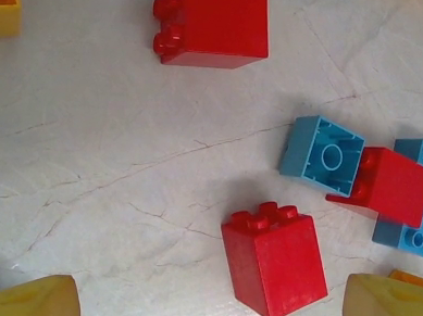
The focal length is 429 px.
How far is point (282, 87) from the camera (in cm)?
22.3
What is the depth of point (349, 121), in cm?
24.2
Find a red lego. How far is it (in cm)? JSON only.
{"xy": [275, 257], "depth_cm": 18.2}
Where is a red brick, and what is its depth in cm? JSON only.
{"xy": [213, 19], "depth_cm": 17.3}
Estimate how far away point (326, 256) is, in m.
0.233
